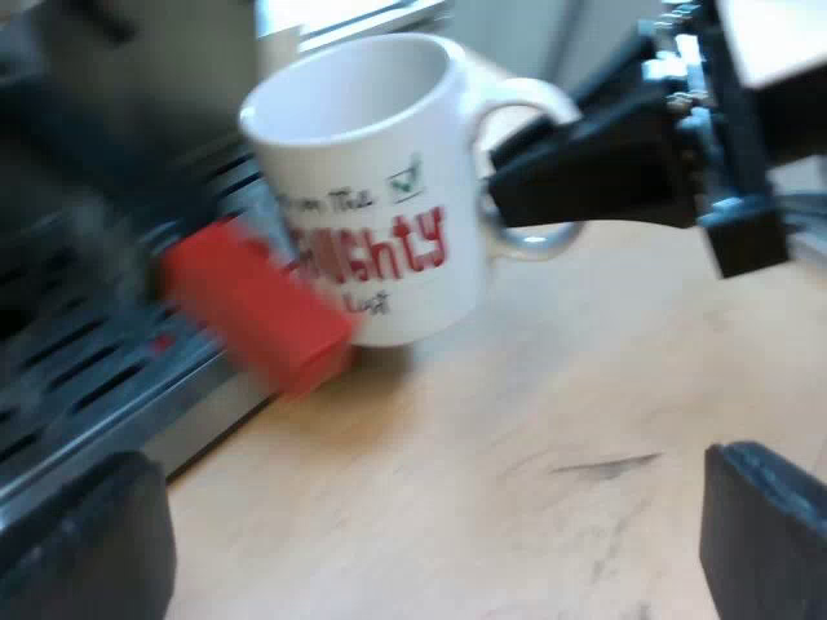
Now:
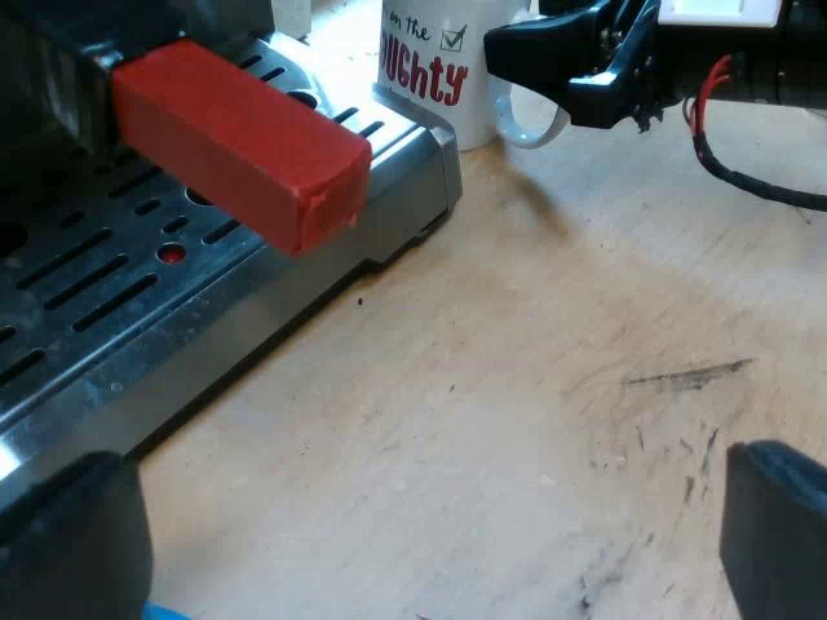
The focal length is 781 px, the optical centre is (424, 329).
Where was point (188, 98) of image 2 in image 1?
[222, 279]
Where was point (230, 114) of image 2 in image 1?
[254, 294]
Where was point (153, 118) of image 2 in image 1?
[194, 291]
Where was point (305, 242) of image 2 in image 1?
[303, 393]
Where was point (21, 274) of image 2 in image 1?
[23, 356]
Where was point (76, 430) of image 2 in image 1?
hidden
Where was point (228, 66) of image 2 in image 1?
[251, 251]
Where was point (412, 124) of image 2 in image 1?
hidden
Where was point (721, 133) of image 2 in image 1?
[645, 247]
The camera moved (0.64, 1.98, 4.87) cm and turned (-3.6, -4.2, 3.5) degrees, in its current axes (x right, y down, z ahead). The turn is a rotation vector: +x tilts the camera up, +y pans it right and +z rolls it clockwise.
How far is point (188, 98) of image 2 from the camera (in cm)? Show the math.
Same point in image 1: (222, 279)
Lens distortion: small
Without the rotation = (222, 279) rotated by (3.6, 4.2, -3.5) degrees = (277, 241)
Disparity in y = 241 − 98 = 143 px
Pixels from centre = 241 − 329 = -88 px
Depth = (focal length × move down − pixels from centre × move ahead) / disparity = (781 × 1.98 − (-88) × 4.87) / 143 = (1546.38 − (-428.56)) / 143 = 1974.94 / 143 = 13.8 cm
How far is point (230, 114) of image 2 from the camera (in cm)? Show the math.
Same point in image 1: (254, 294)
Lens distortion: small
Without the rotation = (254, 294) rotated by (3.6, 4.2, -3.5) degrees = (309, 254)
Disparity in y = 254 − 114 = 140 px
Pixels from centre = 254 − 329 = -75 px
Depth = (focal length × move down − pixels from centre × move ahead) / disparity = (781 × 1.98 − (-75) × 4.87) / 140 = (1546.38 − (-365.25)) / 140 = 1911.63 / 140 = 13.7 cm
